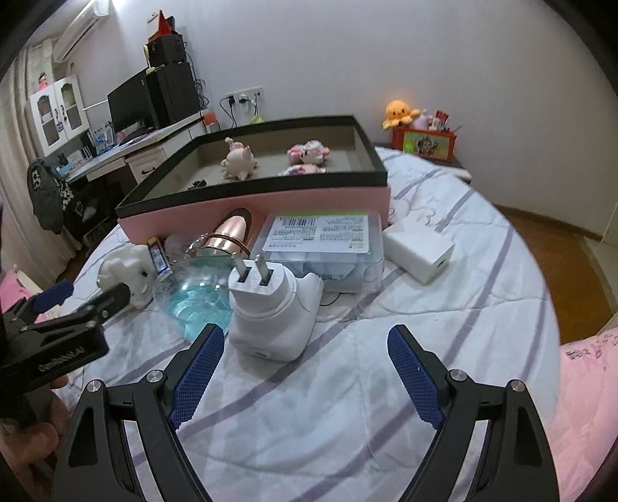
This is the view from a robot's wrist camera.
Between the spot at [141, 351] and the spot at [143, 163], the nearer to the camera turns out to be the spot at [141, 351].
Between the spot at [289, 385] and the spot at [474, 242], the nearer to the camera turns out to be the spot at [289, 385].
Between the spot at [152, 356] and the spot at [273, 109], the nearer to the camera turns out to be the spot at [152, 356].
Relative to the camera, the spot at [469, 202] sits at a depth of 22 cm.
